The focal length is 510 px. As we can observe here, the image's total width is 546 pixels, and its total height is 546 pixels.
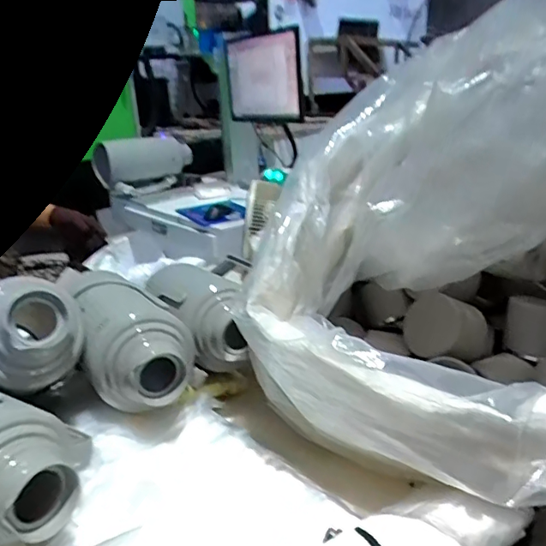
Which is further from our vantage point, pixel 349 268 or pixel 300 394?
pixel 349 268

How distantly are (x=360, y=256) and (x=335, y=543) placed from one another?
397 millimetres

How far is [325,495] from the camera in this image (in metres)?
0.64

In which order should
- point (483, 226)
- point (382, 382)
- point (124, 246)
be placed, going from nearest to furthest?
point (382, 382) < point (483, 226) < point (124, 246)

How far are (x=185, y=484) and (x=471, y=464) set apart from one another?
359 mm

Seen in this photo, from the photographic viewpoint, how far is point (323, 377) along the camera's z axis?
23.64 inches

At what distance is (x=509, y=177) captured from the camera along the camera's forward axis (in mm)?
608

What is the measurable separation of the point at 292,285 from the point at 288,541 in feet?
1.07

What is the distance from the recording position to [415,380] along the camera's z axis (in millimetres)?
598

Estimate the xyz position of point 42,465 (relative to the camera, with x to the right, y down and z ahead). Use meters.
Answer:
(-0.241, 0.201, 0.530)

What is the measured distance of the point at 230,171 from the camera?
221.4 centimetres

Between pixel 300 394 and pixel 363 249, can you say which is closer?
pixel 300 394

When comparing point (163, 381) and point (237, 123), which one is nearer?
point (163, 381)

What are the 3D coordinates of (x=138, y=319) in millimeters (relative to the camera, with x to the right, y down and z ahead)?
(-202, 70, 762)

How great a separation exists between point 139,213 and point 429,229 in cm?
141.4

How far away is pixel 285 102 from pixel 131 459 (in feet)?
4.55

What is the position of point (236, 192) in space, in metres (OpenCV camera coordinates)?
(-0.148, -0.323, 2.030)

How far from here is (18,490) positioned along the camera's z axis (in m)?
0.51

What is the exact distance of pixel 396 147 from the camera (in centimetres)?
74.5

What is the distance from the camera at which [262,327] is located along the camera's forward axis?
2.155 ft

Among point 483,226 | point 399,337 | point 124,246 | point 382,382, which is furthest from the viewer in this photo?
point 124,246

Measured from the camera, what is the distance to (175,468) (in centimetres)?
67.9

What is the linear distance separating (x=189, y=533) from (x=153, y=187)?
1.65 metres
